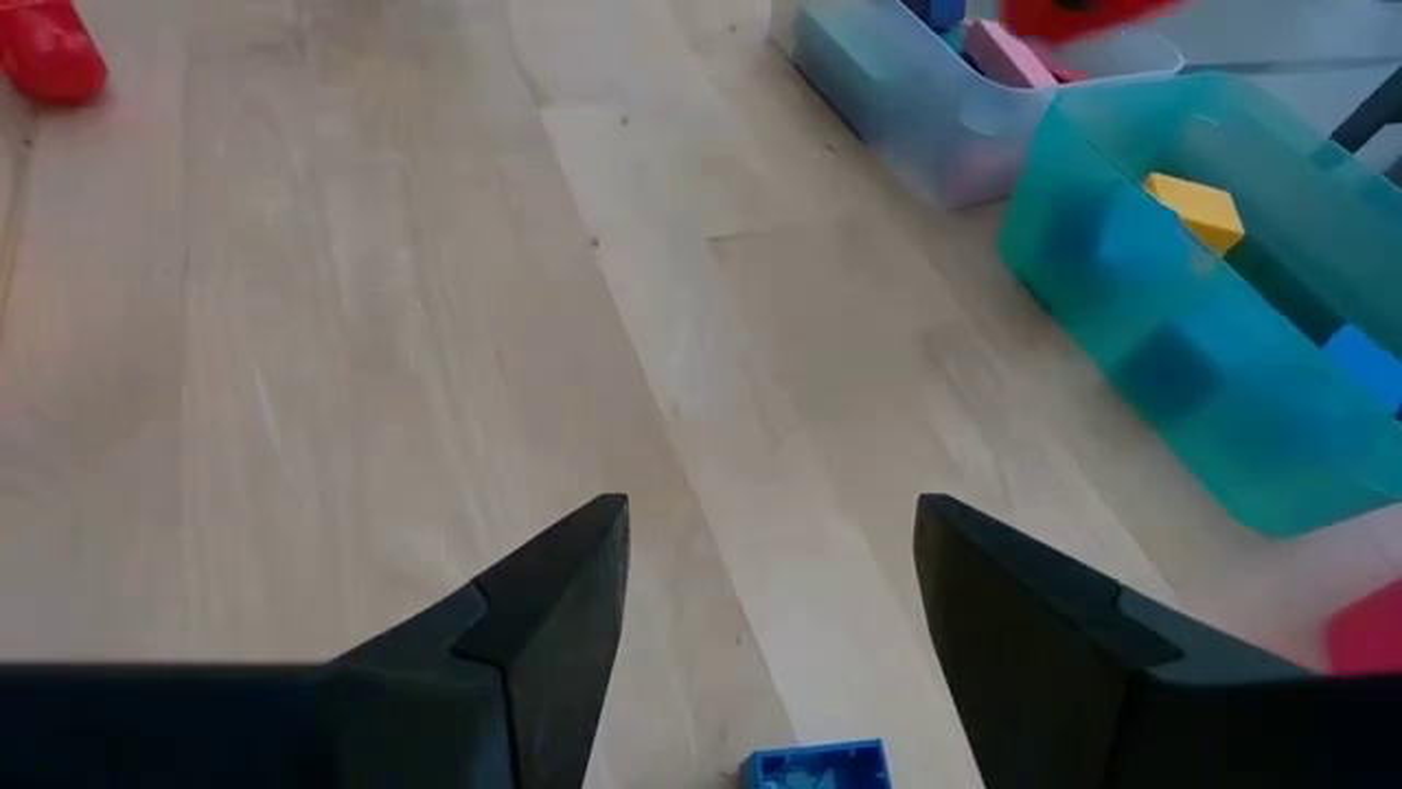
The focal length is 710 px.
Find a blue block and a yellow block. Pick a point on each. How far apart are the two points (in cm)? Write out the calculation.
Blue block: at (1350, 338), depth ≈ 27.9 cm
Yellow block: at (1205, 207), depth ≈ 31.5 cm
Gap across the image ≈ 6.9 cm
Depth gap = 31.5 - 27.9 = 3.6 cm
Distance = √(gap across the image² + depth gap²) = √(6.9² + 3.6²) = 7.8 cm
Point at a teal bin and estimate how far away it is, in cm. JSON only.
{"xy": [1199, 327], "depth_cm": 24.6}
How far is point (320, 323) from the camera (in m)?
0.24
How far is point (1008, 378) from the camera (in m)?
0.28
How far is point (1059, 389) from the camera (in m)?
0.28
